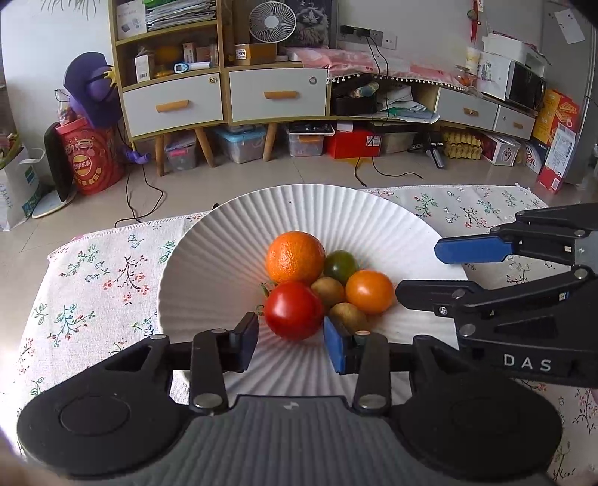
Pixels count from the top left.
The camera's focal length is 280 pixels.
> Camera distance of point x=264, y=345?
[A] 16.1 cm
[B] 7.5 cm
[A] 16.1 cm
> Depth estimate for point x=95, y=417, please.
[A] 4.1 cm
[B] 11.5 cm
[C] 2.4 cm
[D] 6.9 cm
[A] 4.1 cm
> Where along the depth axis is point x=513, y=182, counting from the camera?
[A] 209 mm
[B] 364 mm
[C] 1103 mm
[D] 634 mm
[C] 1103 mm
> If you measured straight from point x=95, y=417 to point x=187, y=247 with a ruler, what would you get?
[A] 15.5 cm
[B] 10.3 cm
[A] 15.5 cm
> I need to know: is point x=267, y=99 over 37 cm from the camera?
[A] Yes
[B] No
[A] Yes
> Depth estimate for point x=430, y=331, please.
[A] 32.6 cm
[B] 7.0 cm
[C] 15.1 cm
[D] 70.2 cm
[C] 15.1 cm
